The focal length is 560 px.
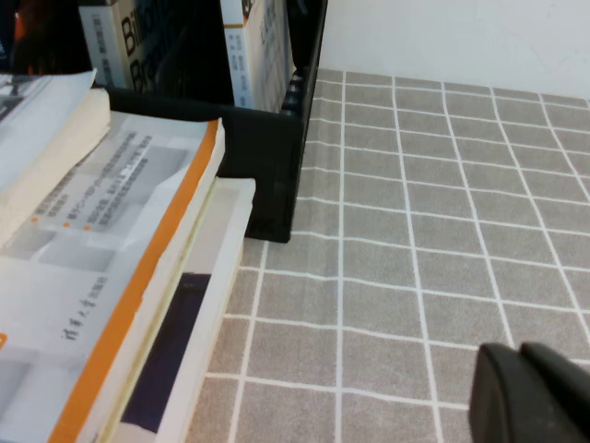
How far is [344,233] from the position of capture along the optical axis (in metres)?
0.378

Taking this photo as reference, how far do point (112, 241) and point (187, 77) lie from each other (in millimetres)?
162

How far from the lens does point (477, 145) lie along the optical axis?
19.23 inches

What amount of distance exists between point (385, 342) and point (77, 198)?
17.6 centimetres

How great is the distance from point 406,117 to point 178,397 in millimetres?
368

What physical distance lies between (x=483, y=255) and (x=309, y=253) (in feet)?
0.390

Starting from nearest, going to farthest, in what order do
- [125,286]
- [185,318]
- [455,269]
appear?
[125,286]
[185,318]
[455,269]

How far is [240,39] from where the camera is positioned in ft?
1.083

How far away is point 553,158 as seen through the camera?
0.487 m

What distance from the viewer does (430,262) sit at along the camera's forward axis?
366mm

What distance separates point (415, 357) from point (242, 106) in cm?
18.6

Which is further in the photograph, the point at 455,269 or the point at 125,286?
the point at 455,269

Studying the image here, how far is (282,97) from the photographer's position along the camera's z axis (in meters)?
0.455

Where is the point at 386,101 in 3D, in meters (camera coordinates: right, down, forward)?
(0.089, -0.125, 0.532)

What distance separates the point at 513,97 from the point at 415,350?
35.9 cm

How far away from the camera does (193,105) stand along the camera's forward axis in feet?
0.994

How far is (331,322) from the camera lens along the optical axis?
0.317m

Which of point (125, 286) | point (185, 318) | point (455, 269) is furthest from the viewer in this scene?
point (455, 269)

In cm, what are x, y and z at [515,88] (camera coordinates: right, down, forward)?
(22.8, -14.9, 57.9)

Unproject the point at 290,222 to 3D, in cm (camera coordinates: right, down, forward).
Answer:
(-0.2, -0.7, 35.6)

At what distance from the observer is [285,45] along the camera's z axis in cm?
45.3

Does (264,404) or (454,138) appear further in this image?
(454,138)

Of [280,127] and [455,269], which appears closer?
[280,127]
